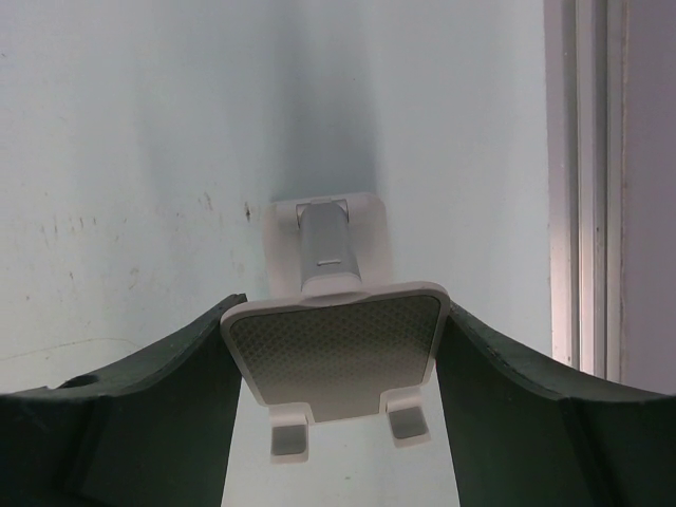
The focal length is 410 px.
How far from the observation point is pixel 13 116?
217mm

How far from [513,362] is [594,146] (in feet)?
0.729

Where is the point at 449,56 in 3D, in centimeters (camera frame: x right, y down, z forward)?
(5.8, -10.9, 22.4)

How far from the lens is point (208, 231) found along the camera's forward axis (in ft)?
0.763

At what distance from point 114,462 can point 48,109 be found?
225 mm

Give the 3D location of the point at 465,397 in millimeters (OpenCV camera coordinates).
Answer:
(31, 36, 104)

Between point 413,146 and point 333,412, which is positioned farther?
point 413,146

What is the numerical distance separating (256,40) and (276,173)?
0.230 ft

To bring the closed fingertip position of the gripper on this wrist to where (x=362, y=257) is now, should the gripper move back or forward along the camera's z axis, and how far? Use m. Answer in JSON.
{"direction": "forward", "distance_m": 0.082}

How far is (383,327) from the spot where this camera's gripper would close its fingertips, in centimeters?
2.8

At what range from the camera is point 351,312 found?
118 mm

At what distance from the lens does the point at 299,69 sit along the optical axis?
221 millimetres

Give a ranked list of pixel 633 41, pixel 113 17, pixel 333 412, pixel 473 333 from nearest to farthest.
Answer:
pixel 473 333 → pixel 333 412 → pixel 113 17 → pixel 633 41

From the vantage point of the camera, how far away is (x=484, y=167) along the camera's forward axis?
235mm

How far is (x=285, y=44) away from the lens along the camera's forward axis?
21.8 centimetres

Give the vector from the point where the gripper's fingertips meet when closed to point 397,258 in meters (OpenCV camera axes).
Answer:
(0.033, -0.016, 0.091)

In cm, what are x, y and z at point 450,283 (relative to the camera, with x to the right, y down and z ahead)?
(6.4, 1.6, 24.5)

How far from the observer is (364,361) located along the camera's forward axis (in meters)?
0.136

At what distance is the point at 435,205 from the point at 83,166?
19.6 cm

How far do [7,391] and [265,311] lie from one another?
0.226 m

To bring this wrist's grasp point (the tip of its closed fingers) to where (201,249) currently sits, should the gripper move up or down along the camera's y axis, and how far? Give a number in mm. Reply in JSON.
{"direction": "up", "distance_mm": 21}

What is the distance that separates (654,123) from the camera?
23.9 cm

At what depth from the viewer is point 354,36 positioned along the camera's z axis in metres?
0.220

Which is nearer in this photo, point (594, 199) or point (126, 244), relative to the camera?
point (126, 244)

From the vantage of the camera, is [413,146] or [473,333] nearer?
[473,333]

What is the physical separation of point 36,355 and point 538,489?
27.2 centimetres

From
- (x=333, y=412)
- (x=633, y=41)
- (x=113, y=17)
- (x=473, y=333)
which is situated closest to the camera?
(x=473, y=333)
